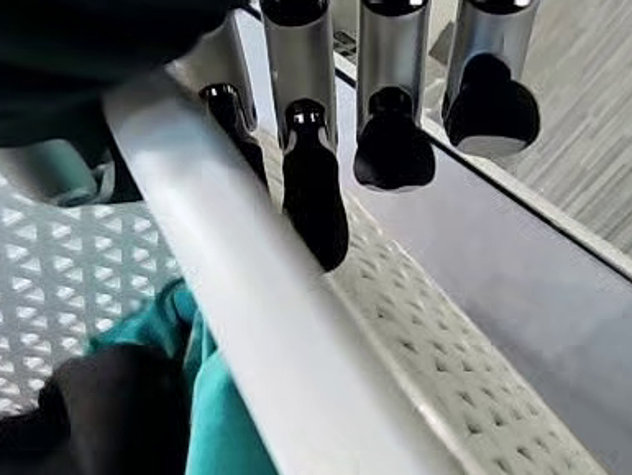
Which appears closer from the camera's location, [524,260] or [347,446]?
[347,446]

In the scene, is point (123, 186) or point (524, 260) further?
point (524, 260)

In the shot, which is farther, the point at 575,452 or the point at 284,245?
the point at 575,452

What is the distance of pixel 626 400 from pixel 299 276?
21.66 inches

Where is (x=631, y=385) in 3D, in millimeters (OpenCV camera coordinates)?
(301, 141, 485)

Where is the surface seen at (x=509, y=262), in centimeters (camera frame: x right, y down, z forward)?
(18.5, 2.3, 48.8)

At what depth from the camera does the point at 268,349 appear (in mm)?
50

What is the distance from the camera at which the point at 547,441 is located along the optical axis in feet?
0.357

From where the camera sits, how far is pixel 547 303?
19.25 inches

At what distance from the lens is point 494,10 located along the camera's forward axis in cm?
9.1

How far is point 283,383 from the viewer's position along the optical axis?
0.048m

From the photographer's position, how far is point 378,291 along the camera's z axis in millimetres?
130

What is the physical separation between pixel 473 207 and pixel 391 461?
1.511 ft

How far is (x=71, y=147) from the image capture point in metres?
0.068

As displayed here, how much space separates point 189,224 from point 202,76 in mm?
40

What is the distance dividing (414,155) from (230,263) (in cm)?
7.3

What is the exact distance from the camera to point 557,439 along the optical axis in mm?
118

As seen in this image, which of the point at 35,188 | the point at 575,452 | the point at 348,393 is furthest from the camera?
the point at 575,452

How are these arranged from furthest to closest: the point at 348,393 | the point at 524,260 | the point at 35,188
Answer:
1. the point at 524,260
2. the point at 35,188
3. the point at 348,393

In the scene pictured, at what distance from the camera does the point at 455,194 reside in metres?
0.484

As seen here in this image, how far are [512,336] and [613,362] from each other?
3.66 inches

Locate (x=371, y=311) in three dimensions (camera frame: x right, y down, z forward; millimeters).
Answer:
(12, 16, 113)
